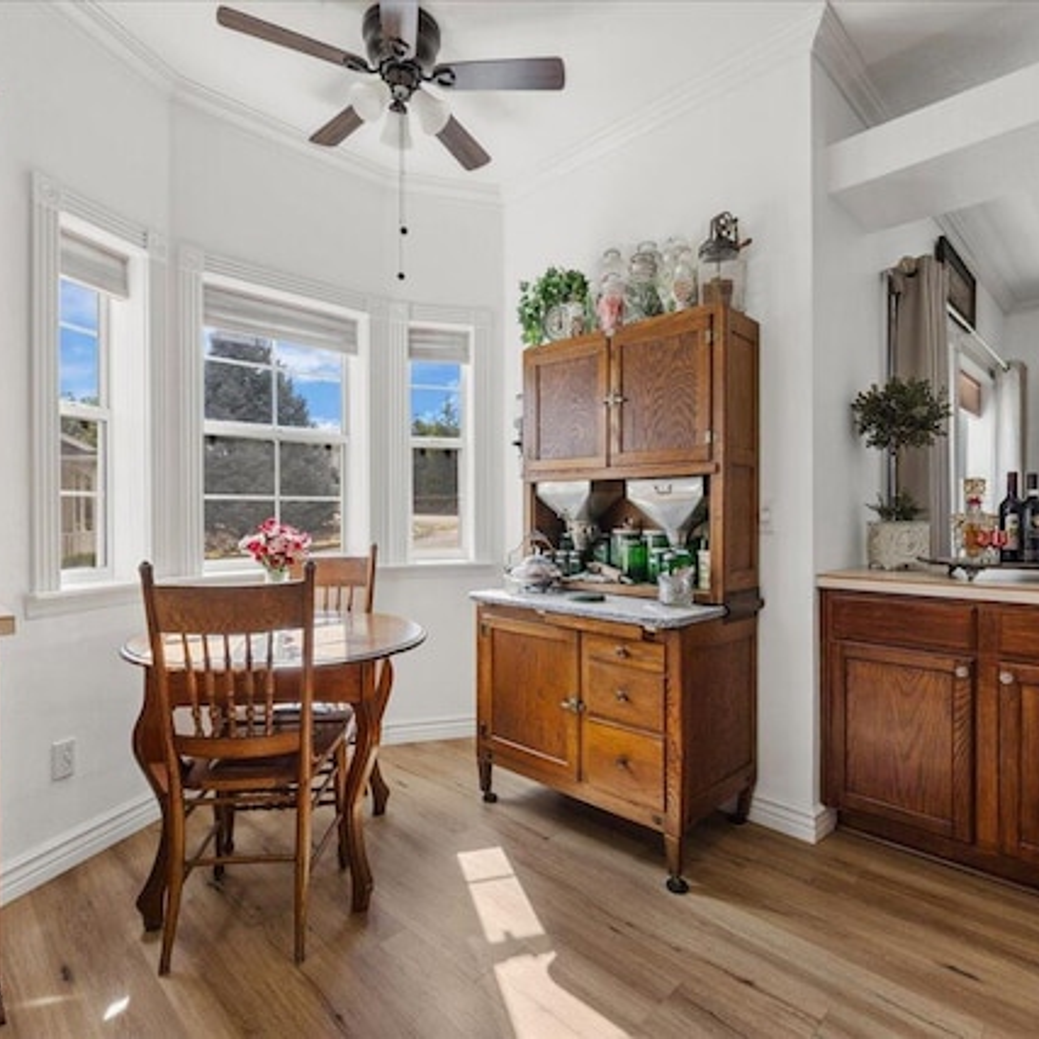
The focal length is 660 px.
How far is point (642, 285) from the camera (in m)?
2.838
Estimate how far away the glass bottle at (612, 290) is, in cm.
283.4
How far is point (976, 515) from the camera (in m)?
2.543
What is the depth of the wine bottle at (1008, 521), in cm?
254.5
